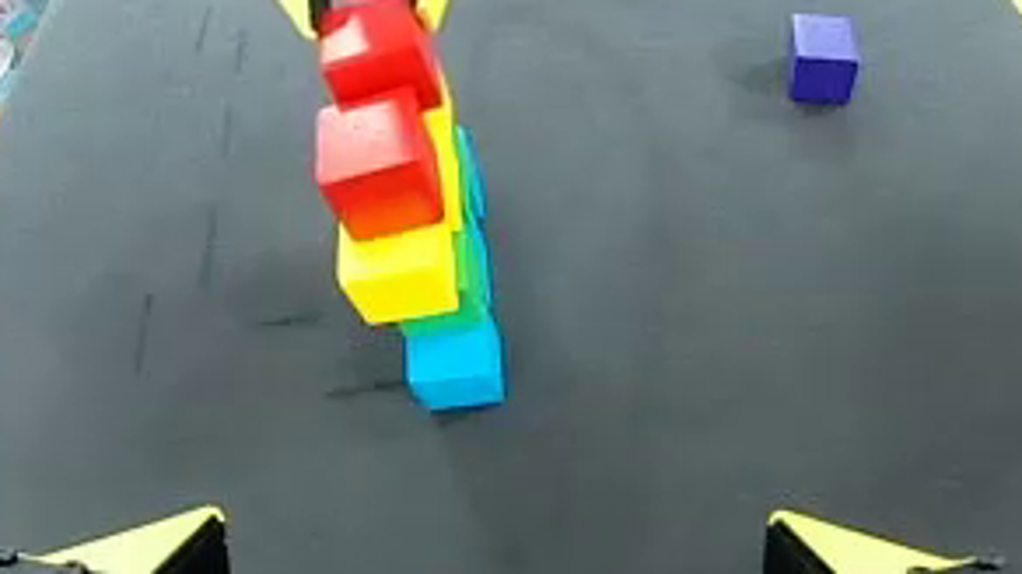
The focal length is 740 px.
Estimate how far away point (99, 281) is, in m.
0.353
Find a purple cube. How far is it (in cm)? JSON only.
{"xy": [827, 61], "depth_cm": 30.4}
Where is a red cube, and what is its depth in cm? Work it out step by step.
Pixel: (376, 152)
Edge pixels: (360, 105), (391, 231)
Size in pixels = sqrt((391 - 360)^2 + (231 - 105)^2) = 130 px
Real size: about 3.8 cm
Distance from the camera = focal length * real size / size in pixels = 740 * 3.8 / 130 = 21.6 cm
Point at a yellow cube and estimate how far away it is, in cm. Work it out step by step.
Pixel: (400, 274)
Edge pixels: (337, 274), (456, 274)
Size in pixels = 456 - 337 = 119 px
Real size: about 3.5 cm
Distance from the camera = focal length * real size / size in pixels = 740 * 3.5 / 119 = 21.8 cm
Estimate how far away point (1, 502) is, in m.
0.294
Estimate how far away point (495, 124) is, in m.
0.355
